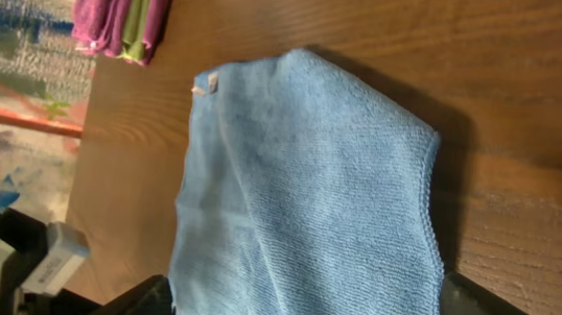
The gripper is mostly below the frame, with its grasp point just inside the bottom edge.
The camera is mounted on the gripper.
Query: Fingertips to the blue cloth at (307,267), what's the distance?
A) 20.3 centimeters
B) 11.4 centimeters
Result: B) 11.4 centimeters
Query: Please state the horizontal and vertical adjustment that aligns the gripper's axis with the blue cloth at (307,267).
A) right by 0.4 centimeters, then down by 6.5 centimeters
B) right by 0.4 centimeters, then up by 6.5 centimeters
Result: A) right by 0.4 centimeters, then down by 6.5 centimeters
